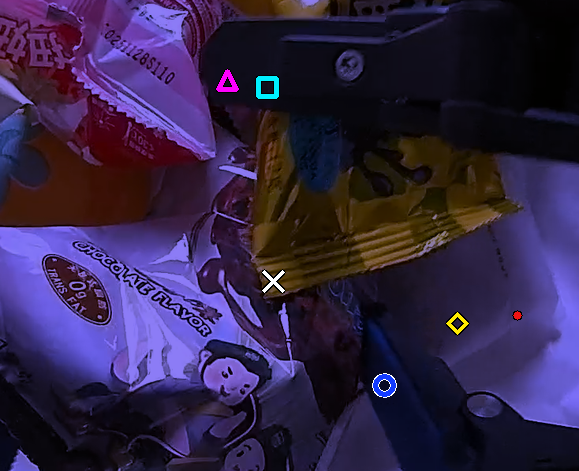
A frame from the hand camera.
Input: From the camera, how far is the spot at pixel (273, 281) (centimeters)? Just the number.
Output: 9.2
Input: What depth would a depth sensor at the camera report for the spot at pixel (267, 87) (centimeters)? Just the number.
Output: 8.3
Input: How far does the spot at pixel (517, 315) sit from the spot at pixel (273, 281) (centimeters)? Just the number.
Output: 12.5
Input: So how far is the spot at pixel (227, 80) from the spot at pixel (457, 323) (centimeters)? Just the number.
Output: 11.8
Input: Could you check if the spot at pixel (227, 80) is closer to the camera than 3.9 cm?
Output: No.
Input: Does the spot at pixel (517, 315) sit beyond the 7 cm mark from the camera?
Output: Yes.
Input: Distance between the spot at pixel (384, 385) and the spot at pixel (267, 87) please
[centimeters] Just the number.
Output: 6.4
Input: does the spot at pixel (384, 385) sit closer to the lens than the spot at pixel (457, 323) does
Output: Yes.
